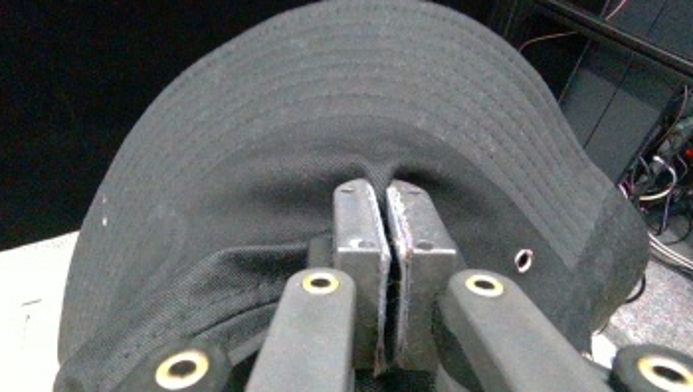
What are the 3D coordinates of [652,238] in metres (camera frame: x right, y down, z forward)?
(1.091, 0.151, 1.563)

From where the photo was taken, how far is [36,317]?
1.507 feet

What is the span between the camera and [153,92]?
0.972 meters

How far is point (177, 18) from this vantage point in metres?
0.891

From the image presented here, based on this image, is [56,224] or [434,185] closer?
[434,185]

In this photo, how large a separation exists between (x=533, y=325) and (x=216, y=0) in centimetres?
99.7

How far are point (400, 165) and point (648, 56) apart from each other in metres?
1.105

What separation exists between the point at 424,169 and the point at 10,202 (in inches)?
46.81

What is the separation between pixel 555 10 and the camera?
110.6cm

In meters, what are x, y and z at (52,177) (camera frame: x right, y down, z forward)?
(-0.697, -0.045, 0.993)

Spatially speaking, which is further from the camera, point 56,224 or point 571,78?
point 571,78

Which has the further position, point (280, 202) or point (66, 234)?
point (66, 234)

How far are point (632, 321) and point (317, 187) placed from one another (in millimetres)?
1548

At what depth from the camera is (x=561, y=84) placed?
122.9cm

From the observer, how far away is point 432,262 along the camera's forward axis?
7.9cm

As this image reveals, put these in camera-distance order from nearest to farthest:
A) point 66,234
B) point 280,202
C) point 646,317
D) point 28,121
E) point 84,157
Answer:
1. point 280,202
2. point 28,121
3. point 84,157
4. point 66,234
5. point 646,317

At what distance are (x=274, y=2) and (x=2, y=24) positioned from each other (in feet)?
1.723

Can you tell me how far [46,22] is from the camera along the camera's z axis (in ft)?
2.583

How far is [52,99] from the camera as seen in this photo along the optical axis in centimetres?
88.1

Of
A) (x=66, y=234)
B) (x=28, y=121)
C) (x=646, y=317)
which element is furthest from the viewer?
(x=646, y=317)

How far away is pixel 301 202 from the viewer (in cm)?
11.2

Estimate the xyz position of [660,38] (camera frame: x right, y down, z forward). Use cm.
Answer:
(74.2, -37.3, 102.0)

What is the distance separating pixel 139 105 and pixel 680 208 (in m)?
1.838
